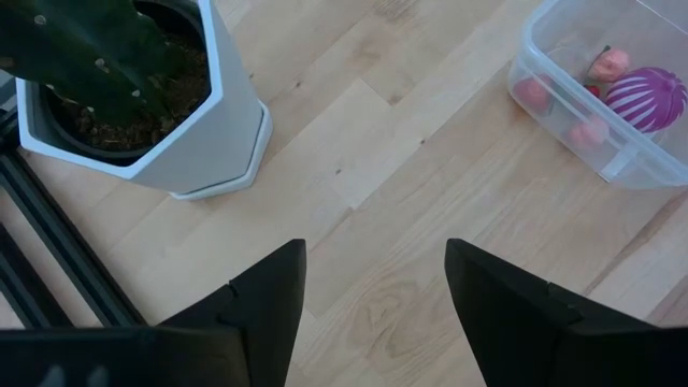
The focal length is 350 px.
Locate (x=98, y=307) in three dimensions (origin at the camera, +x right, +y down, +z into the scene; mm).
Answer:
(-222, 99, 308)

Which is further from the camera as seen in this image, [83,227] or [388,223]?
[83,227]

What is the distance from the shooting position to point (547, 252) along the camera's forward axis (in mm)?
304

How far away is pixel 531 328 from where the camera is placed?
0.214 ft

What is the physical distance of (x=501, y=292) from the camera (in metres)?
0.07

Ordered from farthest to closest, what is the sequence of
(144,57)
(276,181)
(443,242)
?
(276,181) → (443,242) → (144,57)

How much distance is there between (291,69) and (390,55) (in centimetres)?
10.2

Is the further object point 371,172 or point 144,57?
point 371,172

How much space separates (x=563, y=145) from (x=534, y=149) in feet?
0.09

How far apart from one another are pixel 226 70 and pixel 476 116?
23.0cm

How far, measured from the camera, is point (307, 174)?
335 mm

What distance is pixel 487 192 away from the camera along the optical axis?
0.32 metres

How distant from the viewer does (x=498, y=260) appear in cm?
8.8

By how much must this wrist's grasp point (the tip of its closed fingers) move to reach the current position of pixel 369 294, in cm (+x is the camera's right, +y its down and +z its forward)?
(1.0, 6.7, 20.0)

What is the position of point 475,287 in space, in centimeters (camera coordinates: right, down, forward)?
(3.2, 2.3, 8.6)

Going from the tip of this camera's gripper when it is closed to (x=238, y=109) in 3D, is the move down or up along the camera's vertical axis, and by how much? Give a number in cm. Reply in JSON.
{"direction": "up", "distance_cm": 8.1}

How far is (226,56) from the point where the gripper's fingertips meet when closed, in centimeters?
18.3

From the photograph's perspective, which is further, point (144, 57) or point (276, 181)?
point (276, 181)

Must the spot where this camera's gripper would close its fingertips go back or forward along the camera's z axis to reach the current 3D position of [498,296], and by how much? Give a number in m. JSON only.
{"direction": "back", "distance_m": 0.033}

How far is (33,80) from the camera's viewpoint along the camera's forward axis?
0.553ft

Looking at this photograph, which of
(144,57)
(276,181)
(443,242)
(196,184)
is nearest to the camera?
(144,57)

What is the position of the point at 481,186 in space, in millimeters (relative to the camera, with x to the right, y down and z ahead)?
(123, -9, 320)

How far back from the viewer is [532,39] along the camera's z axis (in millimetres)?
264

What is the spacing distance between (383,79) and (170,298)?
294 mm

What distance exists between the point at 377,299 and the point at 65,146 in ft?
0.84

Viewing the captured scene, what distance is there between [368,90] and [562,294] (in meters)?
0.30

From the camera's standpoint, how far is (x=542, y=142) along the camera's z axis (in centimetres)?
32.3
